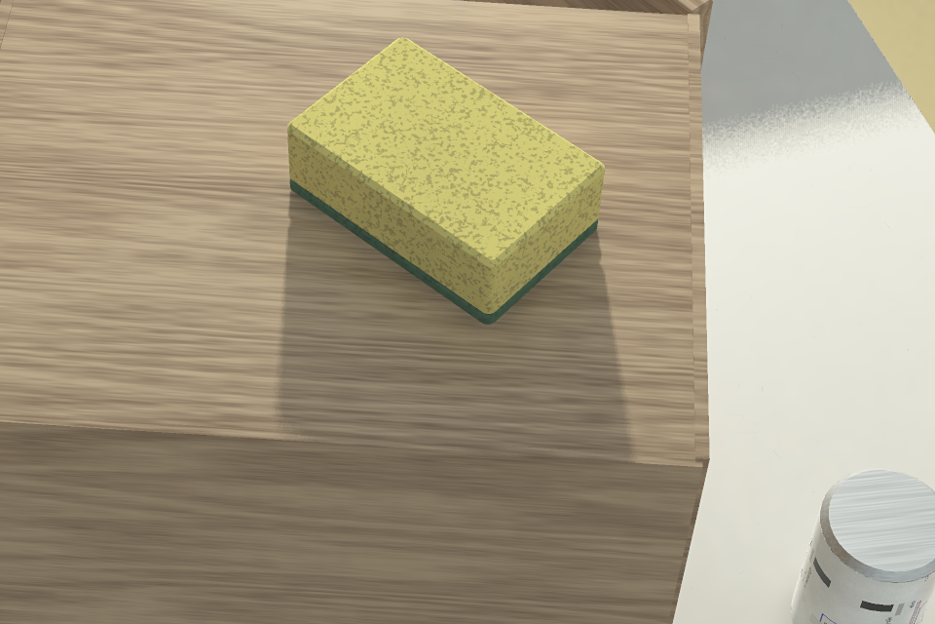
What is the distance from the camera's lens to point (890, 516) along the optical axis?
1138 mm

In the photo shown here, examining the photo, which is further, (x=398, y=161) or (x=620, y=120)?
(x=620, y=120)

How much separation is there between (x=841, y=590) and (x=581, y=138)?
1.215 feet

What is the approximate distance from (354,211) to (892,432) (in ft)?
1.881

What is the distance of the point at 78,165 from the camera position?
0.876 metres

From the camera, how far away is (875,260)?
1396mm

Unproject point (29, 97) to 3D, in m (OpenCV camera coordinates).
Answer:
(-0.190, -0.093, 0.899)

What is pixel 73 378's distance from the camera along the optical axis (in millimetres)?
807

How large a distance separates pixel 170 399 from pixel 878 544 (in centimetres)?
47.9

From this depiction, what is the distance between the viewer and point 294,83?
91.0 cm

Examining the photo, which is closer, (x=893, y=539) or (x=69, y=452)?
(x=69, y=452)

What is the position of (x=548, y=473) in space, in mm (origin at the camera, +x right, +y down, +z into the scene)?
(31, 62, 800)

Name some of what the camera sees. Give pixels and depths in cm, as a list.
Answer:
- sponge (445,178): 82.5 cm

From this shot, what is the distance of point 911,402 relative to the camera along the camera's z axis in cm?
132.4

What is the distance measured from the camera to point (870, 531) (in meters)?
1.132

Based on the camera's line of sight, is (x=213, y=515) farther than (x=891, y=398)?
No

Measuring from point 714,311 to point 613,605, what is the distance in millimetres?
514

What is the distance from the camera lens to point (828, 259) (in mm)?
1395
